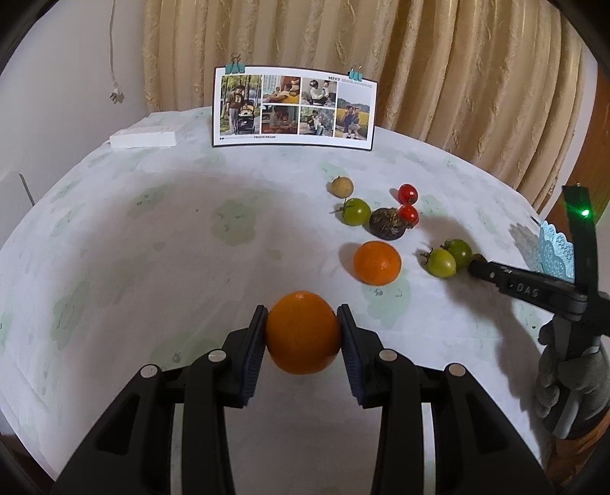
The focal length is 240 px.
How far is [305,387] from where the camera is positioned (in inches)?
5.09

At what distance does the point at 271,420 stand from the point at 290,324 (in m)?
0.071

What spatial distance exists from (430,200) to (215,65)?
0.944 m

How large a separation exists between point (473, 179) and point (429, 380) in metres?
0.566

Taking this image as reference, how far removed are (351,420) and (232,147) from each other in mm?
393

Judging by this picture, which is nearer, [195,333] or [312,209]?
[195,333]

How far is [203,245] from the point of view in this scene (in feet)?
0.647

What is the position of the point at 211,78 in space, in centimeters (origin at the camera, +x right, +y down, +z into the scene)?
(-37.0, -70.5, 71.0)

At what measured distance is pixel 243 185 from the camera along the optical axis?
0.888 feet

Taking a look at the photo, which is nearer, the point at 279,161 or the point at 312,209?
the point at 312,209

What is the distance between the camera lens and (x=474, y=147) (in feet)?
2.333

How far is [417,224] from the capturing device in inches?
10.48

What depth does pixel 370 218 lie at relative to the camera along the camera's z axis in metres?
0.238

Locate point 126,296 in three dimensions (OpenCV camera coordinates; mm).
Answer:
(-144, 37, 149)

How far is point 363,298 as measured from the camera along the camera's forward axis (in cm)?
18.1

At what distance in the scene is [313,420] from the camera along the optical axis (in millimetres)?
114

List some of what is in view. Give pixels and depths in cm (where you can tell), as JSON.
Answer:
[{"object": "dark wrinkled fruit", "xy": [388, 224], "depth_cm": 22.5}, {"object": "red tomato", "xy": [409, 213], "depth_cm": 24.5}, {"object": "blue lace basket", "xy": [556, 251]}, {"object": "green tomato", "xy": [356, 211], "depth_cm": 23.0}, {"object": "photo board", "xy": [293, 108], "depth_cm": 34.6}, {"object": "patterned tablecloth", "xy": [133, 266], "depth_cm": 17.0}]

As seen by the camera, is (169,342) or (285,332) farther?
(169,342)
